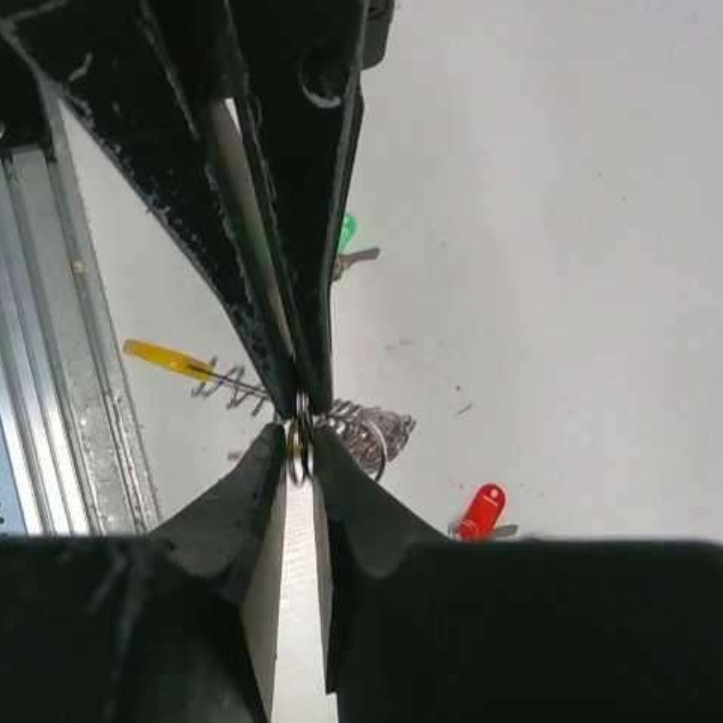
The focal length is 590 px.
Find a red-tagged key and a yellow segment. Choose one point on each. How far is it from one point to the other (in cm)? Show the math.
Red-tagged key: pixel (485, 511), depth ≈ 42.9 cm
Yellow segment: pixel (163, 357), depth ≈ 41.6 cm
Gap in the image plane ≈ 25.9 cm
Depth gap = 42.9 − 41.6 = 1.3 cm
Total distance = √(gap in the image plane² + depth gap²) = √(25.9² + 1.3²) = 25.9 cm
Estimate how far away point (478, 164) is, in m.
0.46
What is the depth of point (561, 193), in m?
0.46
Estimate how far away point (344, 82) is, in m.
0.09
